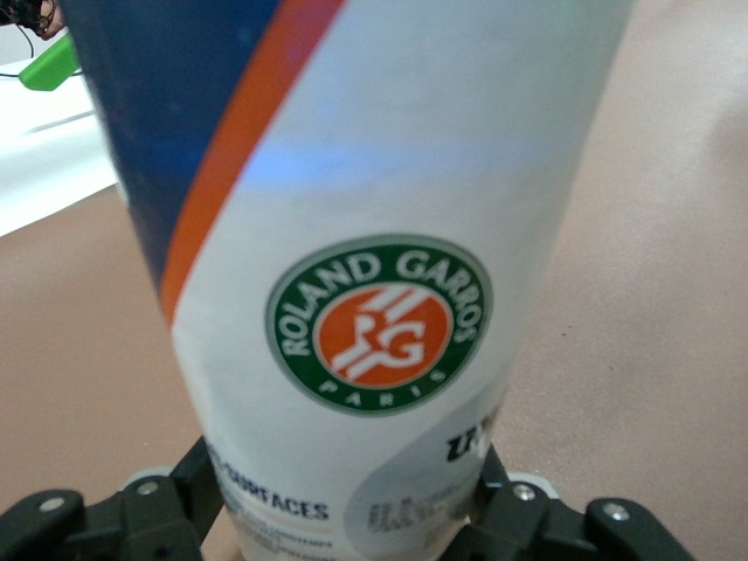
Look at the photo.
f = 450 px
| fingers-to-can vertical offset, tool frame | 8.5 centimetres up |
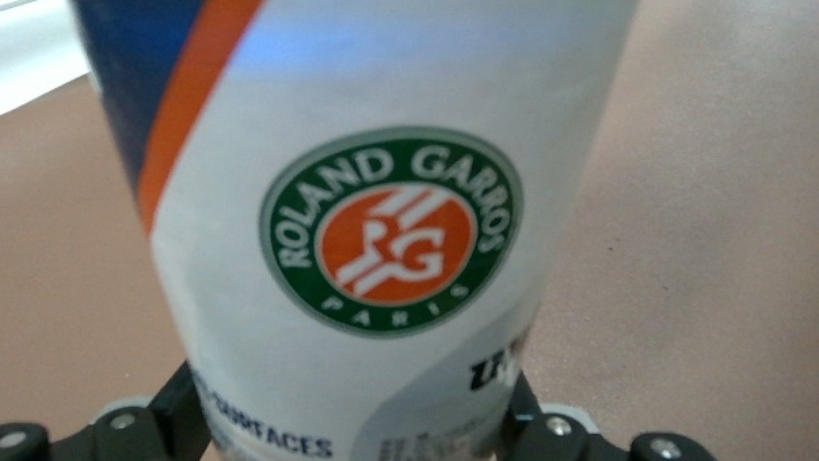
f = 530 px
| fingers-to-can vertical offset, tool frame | 8.5 centimetres up |
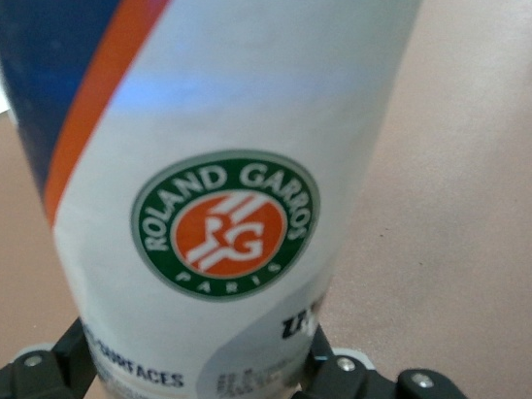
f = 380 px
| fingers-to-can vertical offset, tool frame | 8.5 centimetres up |
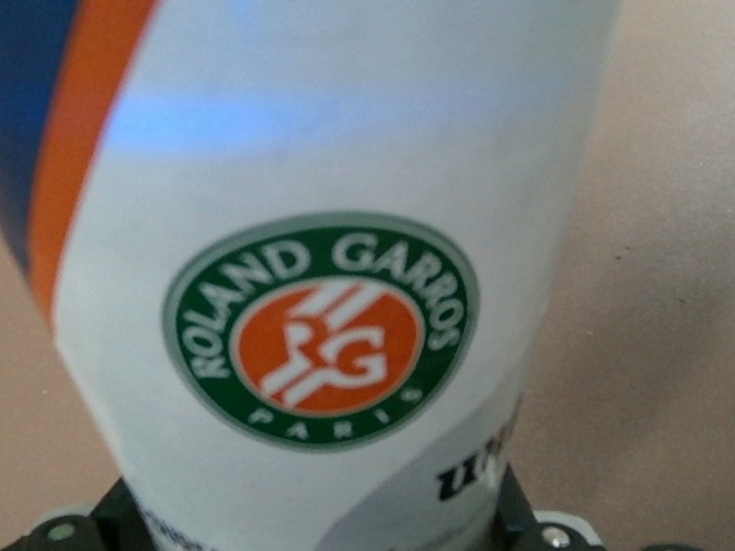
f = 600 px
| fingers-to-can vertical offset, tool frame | 8.4 centimetres up |
